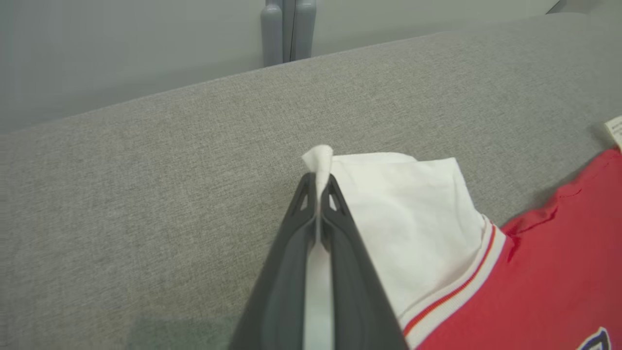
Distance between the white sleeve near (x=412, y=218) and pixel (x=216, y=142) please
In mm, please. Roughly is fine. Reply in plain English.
It comes to 139 mm.
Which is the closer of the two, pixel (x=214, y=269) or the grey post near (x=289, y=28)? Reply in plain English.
That's pixel (x=214, y=269).
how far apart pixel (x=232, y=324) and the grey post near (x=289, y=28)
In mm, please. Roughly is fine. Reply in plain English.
About 486 mm, straight-line.
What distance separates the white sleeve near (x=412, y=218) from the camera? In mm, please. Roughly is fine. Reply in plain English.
It's about 146 mm away.
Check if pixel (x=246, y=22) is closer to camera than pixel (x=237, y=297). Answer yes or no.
No
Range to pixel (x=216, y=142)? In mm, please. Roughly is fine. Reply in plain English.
Pixel (x=216, y=142) sits about 165 mm away.
